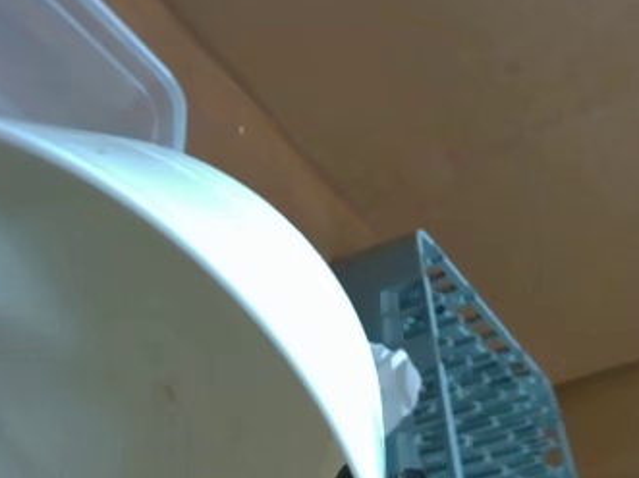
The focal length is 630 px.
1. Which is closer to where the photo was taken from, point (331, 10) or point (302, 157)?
point (331, 10)
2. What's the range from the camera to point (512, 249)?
roughly 87.6 centimeters
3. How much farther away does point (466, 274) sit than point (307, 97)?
roughly 24.8 centimeters
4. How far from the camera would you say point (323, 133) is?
roughly 70.7 centimeters
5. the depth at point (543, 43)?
roughly 61.9 centimeters
